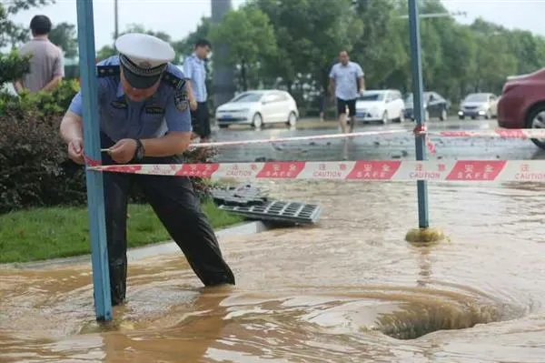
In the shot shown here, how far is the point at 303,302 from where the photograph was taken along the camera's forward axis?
5219 millimetres

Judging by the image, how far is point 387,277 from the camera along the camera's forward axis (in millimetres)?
5945

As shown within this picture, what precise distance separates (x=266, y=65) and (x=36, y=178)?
148 ft

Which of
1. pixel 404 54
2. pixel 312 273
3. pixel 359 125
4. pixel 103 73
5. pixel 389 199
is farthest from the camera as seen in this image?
pixel 404 54

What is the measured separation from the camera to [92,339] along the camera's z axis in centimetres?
441

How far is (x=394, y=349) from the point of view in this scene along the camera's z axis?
4.19 meters

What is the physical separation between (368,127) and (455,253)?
28.4 meters

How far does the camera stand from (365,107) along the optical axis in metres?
39.8

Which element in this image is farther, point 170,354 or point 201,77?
point 201,77

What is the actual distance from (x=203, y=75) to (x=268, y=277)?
25.7 feet

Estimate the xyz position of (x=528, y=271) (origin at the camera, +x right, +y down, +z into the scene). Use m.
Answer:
(1.74, 0.61, 6.04)

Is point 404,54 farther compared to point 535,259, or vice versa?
point 404,54

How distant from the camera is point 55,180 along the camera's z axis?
8.45 m

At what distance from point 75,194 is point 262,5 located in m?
46.5

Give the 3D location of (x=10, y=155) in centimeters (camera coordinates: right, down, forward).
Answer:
(-237, -24, 802)

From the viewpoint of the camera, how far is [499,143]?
63.0ft

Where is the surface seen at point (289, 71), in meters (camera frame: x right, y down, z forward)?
(0.99, -6.51, 52.53)

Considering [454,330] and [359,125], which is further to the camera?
[359,125]

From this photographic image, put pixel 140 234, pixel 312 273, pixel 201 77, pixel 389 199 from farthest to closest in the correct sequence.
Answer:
pixel 201 77
pixel 389 199
pixel 140 234
pixel 312 273

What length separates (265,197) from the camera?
9477 mm

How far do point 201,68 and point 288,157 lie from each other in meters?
3.26

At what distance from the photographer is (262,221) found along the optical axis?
8.59 m

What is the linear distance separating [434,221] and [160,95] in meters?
4.01
